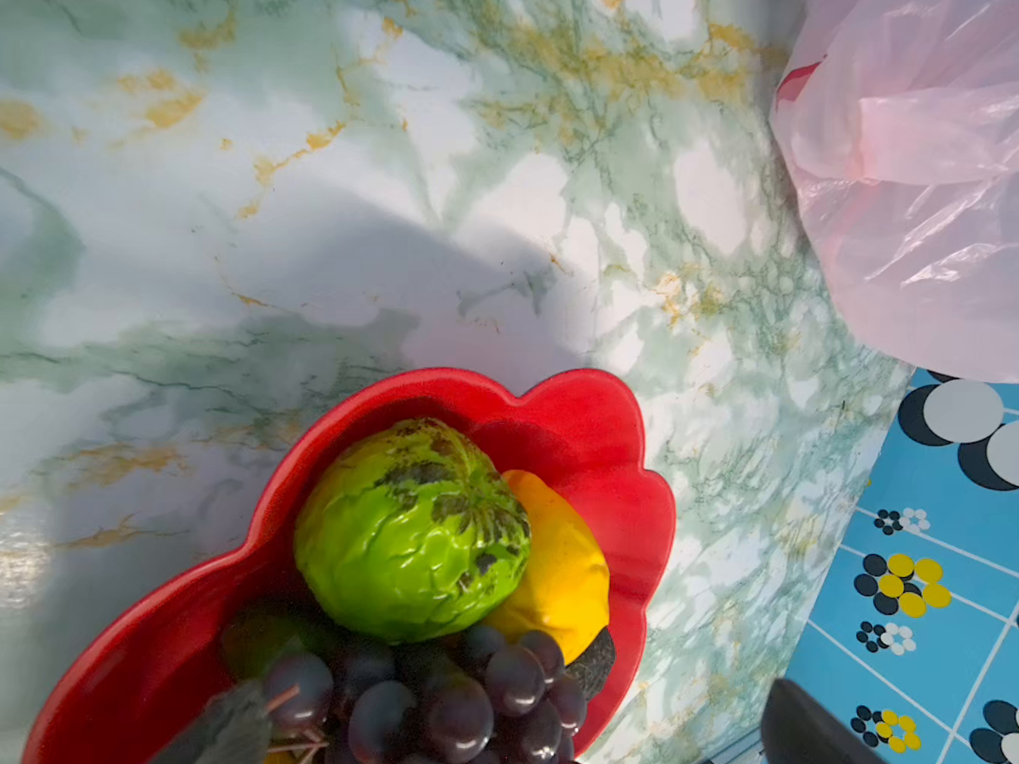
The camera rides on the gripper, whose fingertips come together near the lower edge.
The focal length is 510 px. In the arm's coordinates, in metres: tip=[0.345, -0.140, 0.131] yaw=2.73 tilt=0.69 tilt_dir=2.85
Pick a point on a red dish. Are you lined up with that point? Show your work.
Red dish: pixel (589, 422)
Going straight down, the gripper lands at: (370, 554)
Offset right in the image: about 0.110 m
Offset up in the image: about -0.001 m
Image right, in the arm's axes = (cos(yaw), sin(yaw)) = (cos(2.73), sin(2.73)) = (-0.916, 0.400)
Image up, in the arm's axes = (-sin(yaw), cos(yaw)) = (-0.400, -0.916)
Move = offset right * image right + offset up * image up = 0.110 * (-0.916, 0.400) + (-0.001) * (-0.400, -0.916) = (-0.100, 0.045) m
New position = tip + move = (0.345, -0.140) + (-0.100, 0.045) = (0.245, -0.095) m
Length of the move = sqrt((-0.100)^2 + 0.045^2) = 0.110 m
Lined up (within 0.02 m)? 0.110 >= 0.02, so no
